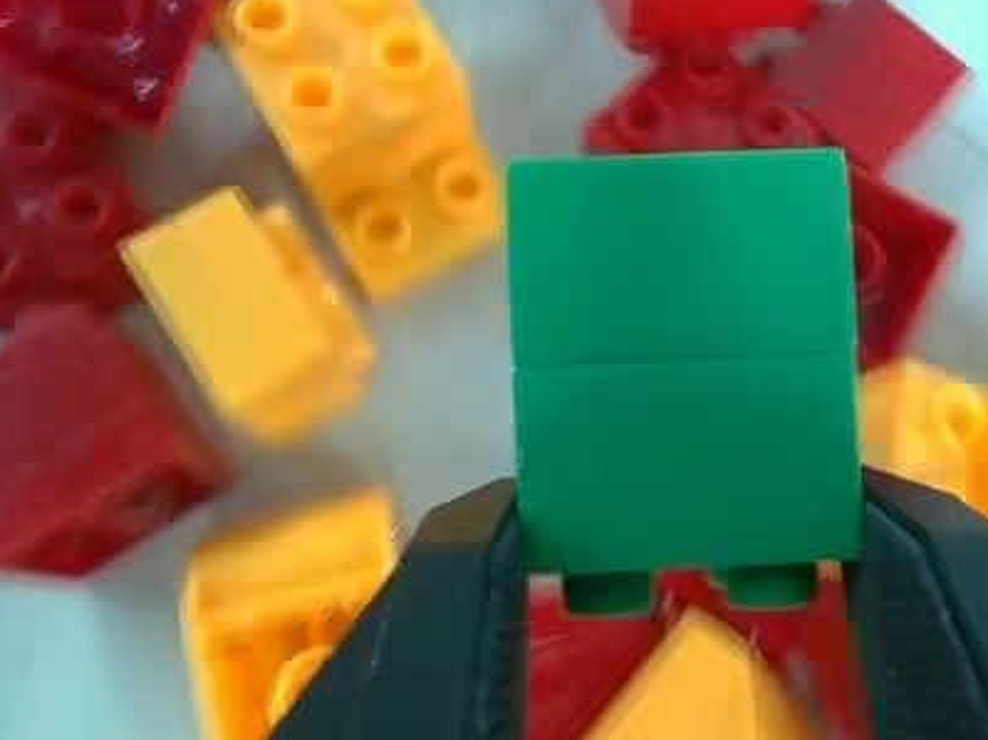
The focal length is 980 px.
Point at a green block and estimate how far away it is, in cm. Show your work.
Position in the image: (674, 461)
Opposite edges: (519, 472), (858, 458)
Size in the image = sqrt((858 - 519)**2 + (472 - 458)**2) = 339 px
True size ~ 3.1 cm
Distance from the camera = focal length * true size / size in the image = 980 * 3.1 / 339 = 9.0 cm
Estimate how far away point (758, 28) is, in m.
0.181
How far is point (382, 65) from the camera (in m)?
0.154
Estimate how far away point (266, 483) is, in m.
0.159
